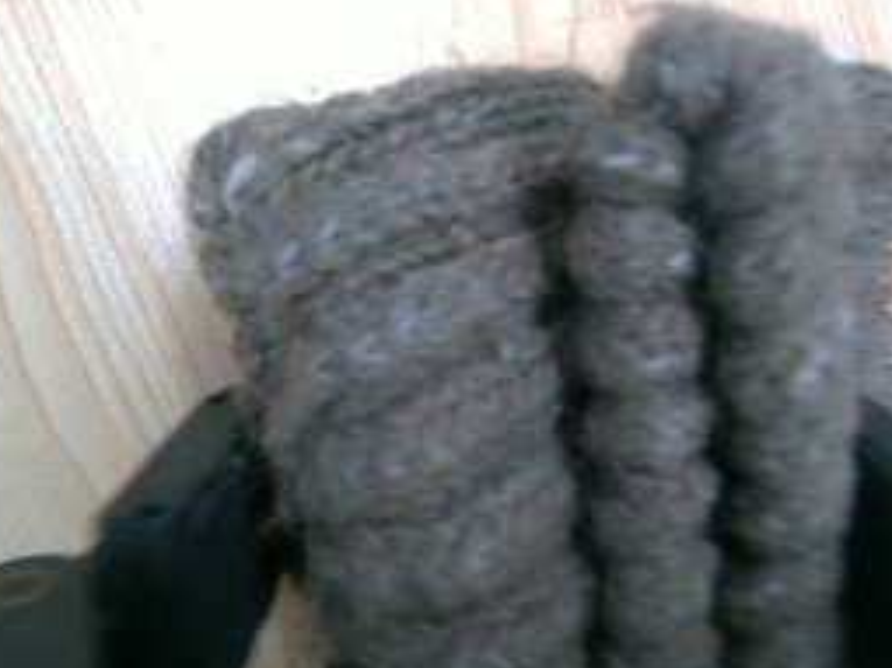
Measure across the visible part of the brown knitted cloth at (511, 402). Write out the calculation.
True span ≈ 5.6 cm
Opposite edges: (264, 402), (855, 402)
Span in the image = 855 − 264 = 591 px
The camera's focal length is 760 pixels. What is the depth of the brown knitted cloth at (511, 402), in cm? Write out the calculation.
Depth = focal length × true span ÷ span in the image = 760 × 5.6 ÷ 591 = 7.2 cm
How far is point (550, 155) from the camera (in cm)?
7.1
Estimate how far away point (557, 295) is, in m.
0.07
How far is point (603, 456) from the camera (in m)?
0.07
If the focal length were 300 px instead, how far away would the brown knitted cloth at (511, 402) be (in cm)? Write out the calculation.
Depth = focal length × true span ÷ span in the image = 300 × 5.6 ÷ 591 = 2.8 cm
